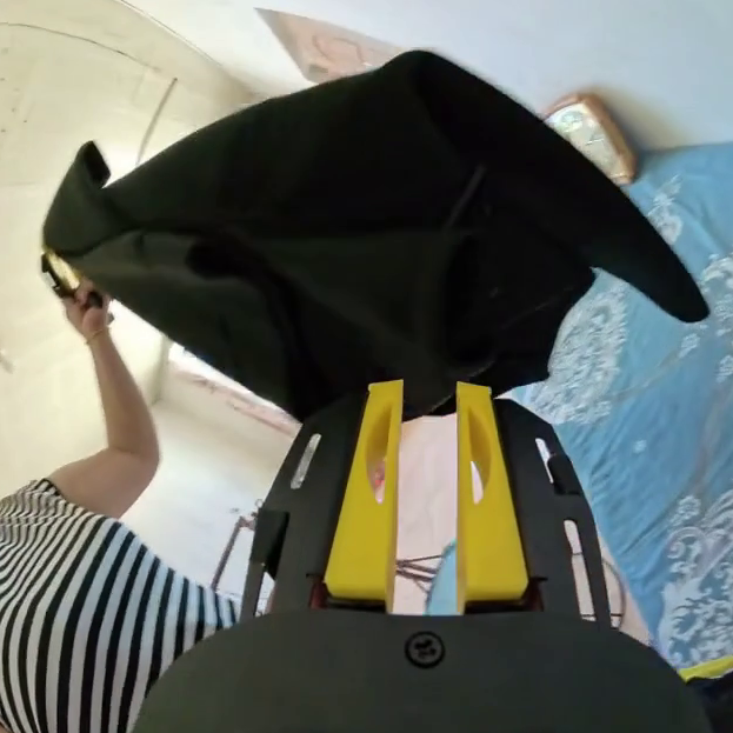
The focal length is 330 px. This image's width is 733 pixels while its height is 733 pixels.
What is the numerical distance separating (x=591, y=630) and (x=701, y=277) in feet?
2.095

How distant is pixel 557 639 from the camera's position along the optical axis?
36 mm

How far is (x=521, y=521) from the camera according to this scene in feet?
0.208

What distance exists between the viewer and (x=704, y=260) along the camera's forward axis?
1.161 ft

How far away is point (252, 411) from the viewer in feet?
10.160

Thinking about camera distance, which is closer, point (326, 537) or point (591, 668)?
point (591, 668)

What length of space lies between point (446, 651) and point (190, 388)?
346.1cm

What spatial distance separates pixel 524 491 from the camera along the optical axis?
70mm

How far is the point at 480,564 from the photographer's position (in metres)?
0.057

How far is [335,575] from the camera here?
0.059m

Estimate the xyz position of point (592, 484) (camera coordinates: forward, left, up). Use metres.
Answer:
(0.456, -0.384, -0.201)

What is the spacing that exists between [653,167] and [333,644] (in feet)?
3.344

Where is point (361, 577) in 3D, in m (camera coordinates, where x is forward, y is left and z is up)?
(0.059, 0.002, -0.042)

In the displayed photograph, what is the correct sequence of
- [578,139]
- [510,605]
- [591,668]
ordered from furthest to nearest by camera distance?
[578,139], [510,605], [591,668]

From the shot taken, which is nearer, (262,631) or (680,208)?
(262,631)

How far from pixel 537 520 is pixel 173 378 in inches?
138.48

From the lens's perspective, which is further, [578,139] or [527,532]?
[578,139]

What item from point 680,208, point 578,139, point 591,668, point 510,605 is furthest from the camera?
point 578,139

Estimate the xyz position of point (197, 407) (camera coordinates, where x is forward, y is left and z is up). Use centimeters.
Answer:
(304.6, 166.6, -36.6)

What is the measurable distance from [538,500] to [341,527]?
0.047m

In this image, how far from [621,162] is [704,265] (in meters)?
0.429

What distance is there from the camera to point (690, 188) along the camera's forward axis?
40.9 cm

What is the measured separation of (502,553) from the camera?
0.190 ft
